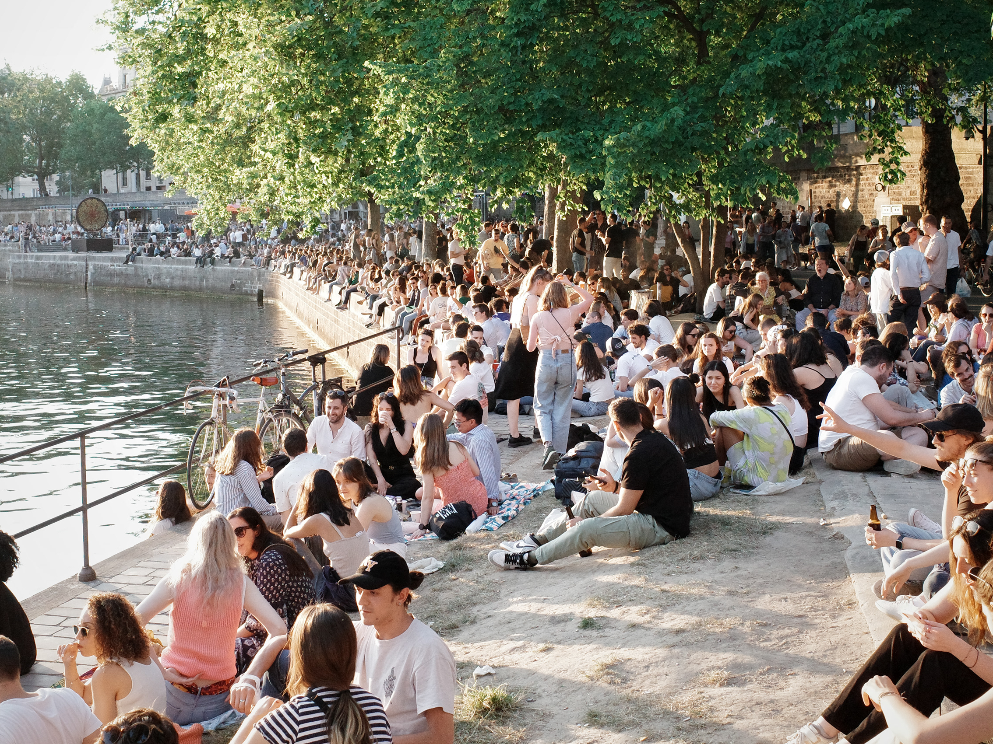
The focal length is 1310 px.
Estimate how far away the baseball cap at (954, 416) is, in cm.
575.0
